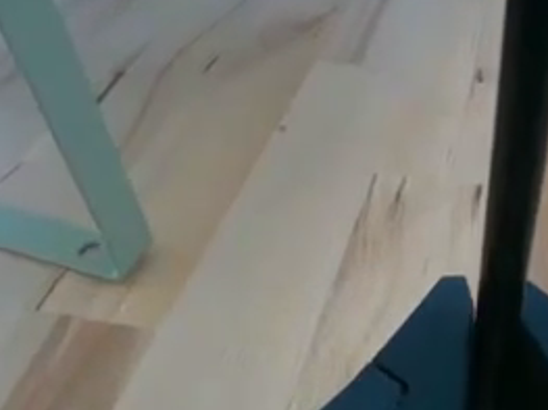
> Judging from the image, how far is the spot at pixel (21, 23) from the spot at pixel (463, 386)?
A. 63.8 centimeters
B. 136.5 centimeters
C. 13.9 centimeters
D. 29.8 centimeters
C
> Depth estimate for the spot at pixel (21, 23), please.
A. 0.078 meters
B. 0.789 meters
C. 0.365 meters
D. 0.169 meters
D
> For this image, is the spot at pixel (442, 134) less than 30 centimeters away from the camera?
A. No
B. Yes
B
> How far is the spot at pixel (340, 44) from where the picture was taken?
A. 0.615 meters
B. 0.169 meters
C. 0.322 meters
C
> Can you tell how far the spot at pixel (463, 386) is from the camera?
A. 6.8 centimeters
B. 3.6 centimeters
A
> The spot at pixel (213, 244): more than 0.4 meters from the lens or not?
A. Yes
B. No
B
